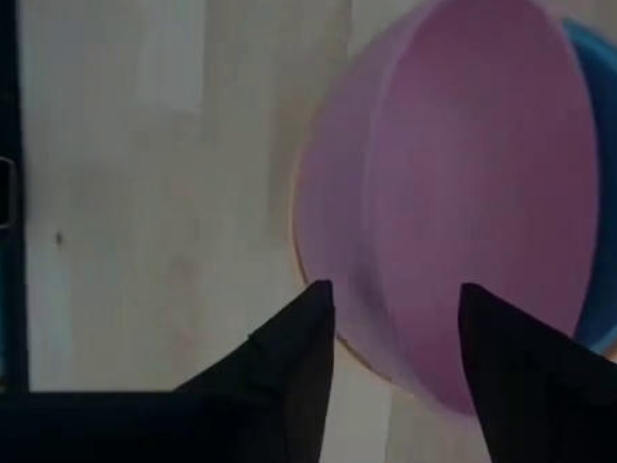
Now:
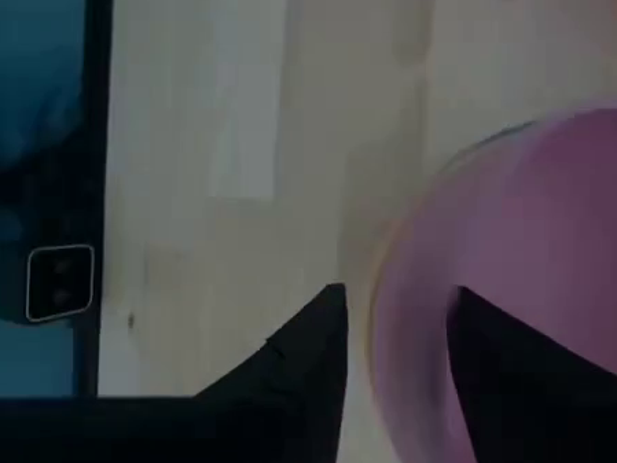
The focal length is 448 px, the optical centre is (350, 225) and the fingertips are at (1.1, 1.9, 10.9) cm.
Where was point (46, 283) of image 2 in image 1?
out of view
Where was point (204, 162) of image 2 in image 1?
[127, 70]
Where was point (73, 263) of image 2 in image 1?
out of view
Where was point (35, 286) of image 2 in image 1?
out of view
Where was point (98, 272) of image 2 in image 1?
[18, 190]
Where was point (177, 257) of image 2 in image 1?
[104, 172]
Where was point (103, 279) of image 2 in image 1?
[25, 196]
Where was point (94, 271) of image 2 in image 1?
[13, 186]
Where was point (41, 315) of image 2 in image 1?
out of view
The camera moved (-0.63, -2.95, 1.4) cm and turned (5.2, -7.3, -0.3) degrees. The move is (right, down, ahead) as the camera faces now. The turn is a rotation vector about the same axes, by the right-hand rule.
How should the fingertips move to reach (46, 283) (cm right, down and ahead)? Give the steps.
Same point in image 1: out of view, so can't triangulate
Depth by eye: about 26.7 cm
Right of the camera: about -18.4 cm
Down from the camera: about 3.5 cm
From the fingertips = (right, down, depth) - fingertips = (-18.4, 3.5, 26.7) - (1.1, 1.9, 10.9) = (-19.5, 1.6, 15.8) cm
Is that point where the fingertips would close? no
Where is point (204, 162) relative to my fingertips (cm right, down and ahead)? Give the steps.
Same point in image 1: (127, 70)
Lens distortion: small
Without the rotation = (127, 70) rotated by (-5.2, 7.3, 0.3) degrees = (200, 120)
Disparity in y = 120 - 162 = -42 px
Pixels from centre = 120 - 225 = -105 px
Depth = (focal length * move down - pixels from centre * move ahead) / disparity = (448 * (-2.95) - (-105) * 1.4) / (-42) = (-1321.6 - (-147)) / (-42) = -1174.6 / (-42) = 28.0 cm
Right of the camera = (x - centre x) * depth / focal length = (204 - 350) * 28.0 / 448 = -9.1 cm
Down from the camera = (y - centre y) * depth / focal length = (162 - 225) * 28.0 / 448 = -3.9 cm
From the fingertips = (right, down, depth) - fingertips = (-9.1, -3.9, 28.0) - (1.1, 1.9, 10.9) = (-10.2, -5.8, 17.1) cm
Is that point where the fingertips would close? no
